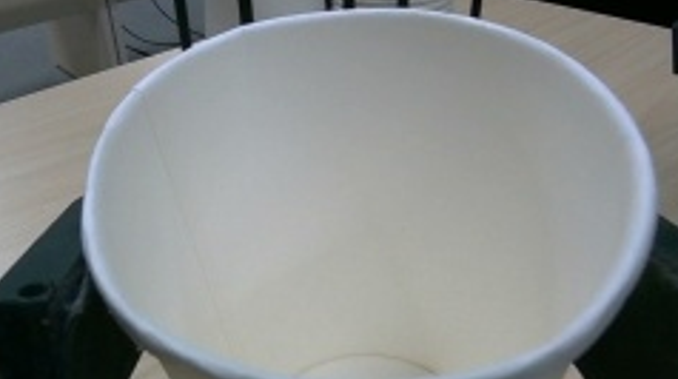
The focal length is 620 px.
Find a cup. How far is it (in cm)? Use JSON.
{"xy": [366, 249], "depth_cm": 12.1}
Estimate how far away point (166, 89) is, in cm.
8.7
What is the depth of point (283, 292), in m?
0.123
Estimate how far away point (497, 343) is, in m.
0.105
